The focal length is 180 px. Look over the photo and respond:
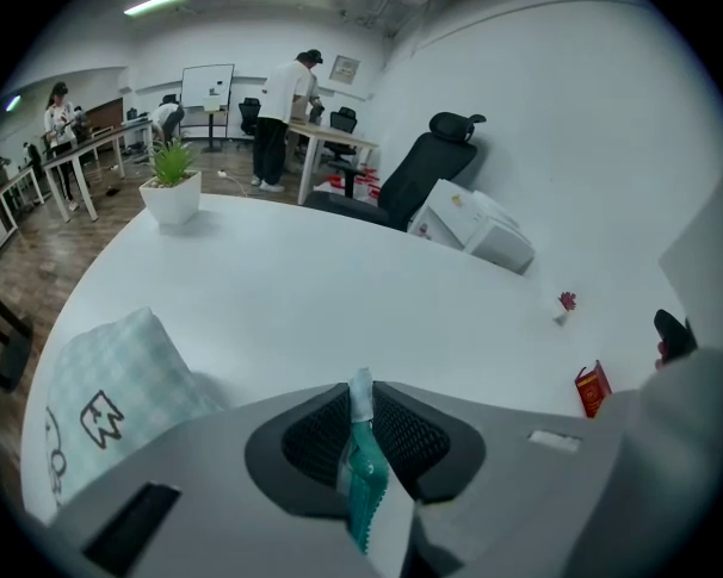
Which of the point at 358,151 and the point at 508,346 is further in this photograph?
the point at 358,151

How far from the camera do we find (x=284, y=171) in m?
2.40

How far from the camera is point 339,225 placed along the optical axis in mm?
238

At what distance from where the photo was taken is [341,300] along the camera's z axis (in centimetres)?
16.2

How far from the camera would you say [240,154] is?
2501 mm

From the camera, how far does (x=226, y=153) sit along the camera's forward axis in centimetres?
240.5

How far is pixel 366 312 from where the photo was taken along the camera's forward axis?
16.3cm

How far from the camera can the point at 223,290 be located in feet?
0.41

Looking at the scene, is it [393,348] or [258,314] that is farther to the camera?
[393,348]

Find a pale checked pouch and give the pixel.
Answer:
(106, 389)

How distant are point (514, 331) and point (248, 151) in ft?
14.48

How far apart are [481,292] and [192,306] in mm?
366

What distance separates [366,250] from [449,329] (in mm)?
135

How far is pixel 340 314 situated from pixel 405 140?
6.288 ft

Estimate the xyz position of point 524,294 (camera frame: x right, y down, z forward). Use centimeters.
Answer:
(41.2, 1.4, 36.7)

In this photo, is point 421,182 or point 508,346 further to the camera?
point 421,182

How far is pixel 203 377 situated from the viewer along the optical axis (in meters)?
0.08

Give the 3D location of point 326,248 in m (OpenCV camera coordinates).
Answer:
(-0.040, -0.046, 0.200)
